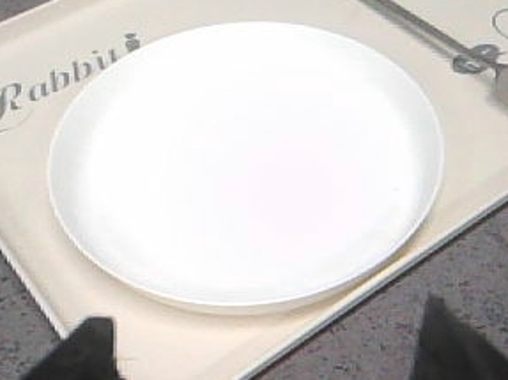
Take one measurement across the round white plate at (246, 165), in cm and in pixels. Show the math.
True span ≈ 17.9 cm
Opposite edges: (50, 167), (441, 167)
Span in pixels = 441 − 50 = 391 px
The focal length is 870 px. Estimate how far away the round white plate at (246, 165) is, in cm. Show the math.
Distance from the camera = focal length × true span ÷ span in pixels = 870 × 17.9 ÷ 391 = 39.8 cm
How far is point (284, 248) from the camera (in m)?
0.378
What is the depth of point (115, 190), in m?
0.407
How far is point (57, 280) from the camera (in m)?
0.377
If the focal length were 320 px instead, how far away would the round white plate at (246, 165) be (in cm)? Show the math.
Distance from the camera = focal length × true span ÷ span in pixels = 320 × 17.9 ÷ 391 = 14.6 cm
